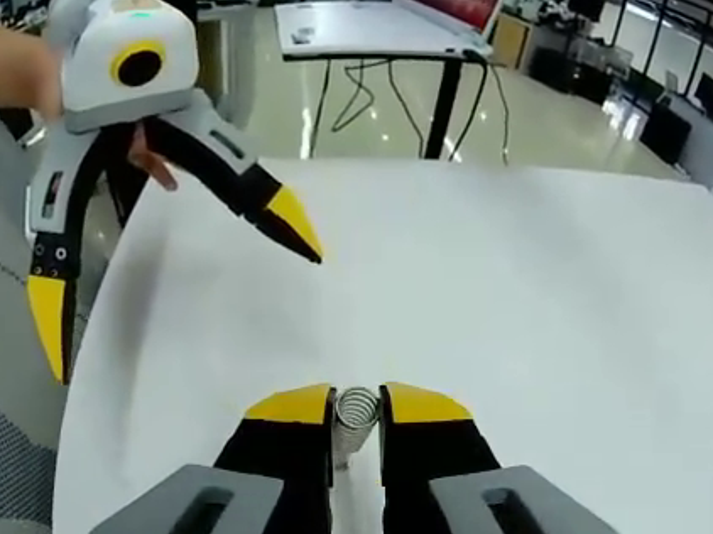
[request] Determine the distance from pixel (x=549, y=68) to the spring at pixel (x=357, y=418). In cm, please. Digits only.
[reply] 537.1
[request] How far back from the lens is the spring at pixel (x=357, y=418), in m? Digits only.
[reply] 0.117
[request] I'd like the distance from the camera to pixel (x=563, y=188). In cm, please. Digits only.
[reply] 45.6
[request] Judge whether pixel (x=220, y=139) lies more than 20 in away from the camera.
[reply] no
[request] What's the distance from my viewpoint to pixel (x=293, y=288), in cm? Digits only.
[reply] 28.6
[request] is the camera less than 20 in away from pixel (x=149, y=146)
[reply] yes
